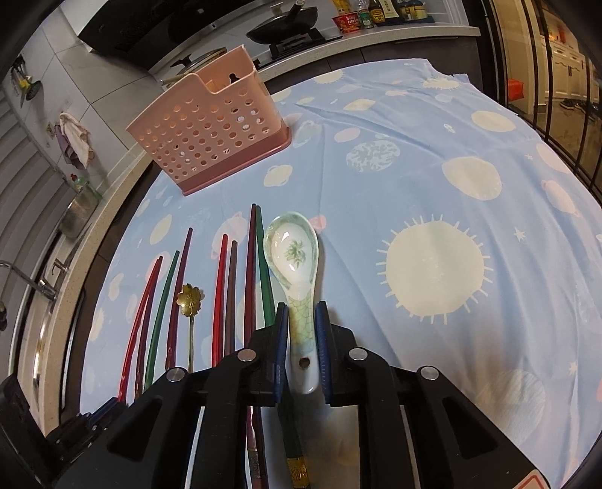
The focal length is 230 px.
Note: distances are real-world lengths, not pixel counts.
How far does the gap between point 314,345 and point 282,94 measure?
0.48 metres

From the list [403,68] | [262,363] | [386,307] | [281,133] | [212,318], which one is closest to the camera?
[262,363]

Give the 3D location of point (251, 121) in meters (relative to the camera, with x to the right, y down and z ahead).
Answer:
(-0.060, -0.155, 0.239)

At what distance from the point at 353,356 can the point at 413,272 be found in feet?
0.22

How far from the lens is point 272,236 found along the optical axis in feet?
0.53

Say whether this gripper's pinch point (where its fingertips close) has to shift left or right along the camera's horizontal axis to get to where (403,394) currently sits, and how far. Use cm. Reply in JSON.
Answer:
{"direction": "right", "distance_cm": 3.3}

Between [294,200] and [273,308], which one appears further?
[294,200]

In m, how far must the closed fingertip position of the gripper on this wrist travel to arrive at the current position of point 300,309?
0.005

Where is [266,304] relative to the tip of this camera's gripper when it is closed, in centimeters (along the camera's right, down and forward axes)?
(-2.5, -0.3, 2.0)

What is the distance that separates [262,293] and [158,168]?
802mm

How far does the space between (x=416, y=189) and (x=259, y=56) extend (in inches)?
49.96

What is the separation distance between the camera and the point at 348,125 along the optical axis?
0.787 feet

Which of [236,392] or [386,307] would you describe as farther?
[386,307]

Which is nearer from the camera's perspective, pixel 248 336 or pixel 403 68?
pixel 248 336

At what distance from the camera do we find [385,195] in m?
0.16

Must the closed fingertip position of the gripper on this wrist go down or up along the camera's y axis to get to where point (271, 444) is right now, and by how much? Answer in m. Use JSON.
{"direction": "down", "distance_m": 0.069}

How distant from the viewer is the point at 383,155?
0.610 ft

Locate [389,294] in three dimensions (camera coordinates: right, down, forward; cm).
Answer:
(4.8, 2.3, 12.1)

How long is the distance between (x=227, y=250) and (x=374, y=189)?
0.13 metres

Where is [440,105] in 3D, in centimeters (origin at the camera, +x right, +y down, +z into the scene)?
(16.7, -17.8, 20.2)

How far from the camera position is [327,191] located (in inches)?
7.39

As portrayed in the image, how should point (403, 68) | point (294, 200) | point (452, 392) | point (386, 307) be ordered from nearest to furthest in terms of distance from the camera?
point (452, 392) → point (386, 307) → point (294, 200) → point (403, 68)

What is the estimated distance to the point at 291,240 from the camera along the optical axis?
157 mm

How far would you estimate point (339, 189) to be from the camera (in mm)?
183

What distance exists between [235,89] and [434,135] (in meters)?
0.21

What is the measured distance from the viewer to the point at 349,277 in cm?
13.7

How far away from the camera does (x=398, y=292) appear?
120 millimetres
